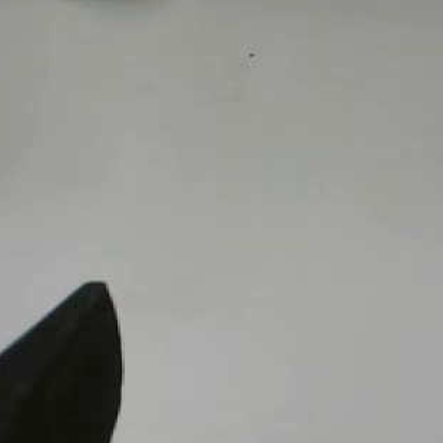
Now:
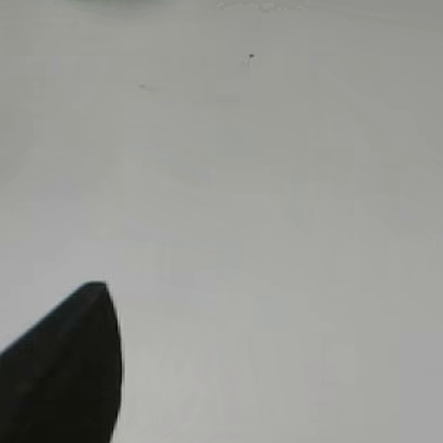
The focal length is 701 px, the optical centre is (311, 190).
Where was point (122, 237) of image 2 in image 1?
[121, 237]
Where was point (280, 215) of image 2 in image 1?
[279, 215]
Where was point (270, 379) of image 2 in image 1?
[268, 378]
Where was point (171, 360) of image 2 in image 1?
[169, 360]
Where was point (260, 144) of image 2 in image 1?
[259, 143]
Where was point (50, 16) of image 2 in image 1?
[50, 16]
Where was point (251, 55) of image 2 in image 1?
[250, 54]
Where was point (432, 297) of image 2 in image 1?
[430, 297]
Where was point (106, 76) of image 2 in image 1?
[105, 76]
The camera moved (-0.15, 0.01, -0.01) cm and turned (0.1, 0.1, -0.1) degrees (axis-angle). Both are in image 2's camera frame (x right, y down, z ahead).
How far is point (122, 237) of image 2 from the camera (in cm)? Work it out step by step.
Same point in image 1: (121, 237)
Lens distortion: small
Corrected for the turn = (121, 237) rotated by (-0.1, -0.1, 0.1) degrees = (120, 238)
Shift in x = 120 - 122 = -2 px, too small to triangulate
Depth by eye ≈ 38.5 cm
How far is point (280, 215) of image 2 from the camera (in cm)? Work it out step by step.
Same point in image 1: (279, 215)
Lens distortion: small
Corrected for the turn = (279, 215) rotated by (-0.1, -0.1, 0.1) degrees = (278, 216)
Shift in x = 278 - 280 = -2 px, too small to triangulate
Depth by eye ≈ 39.3 cm
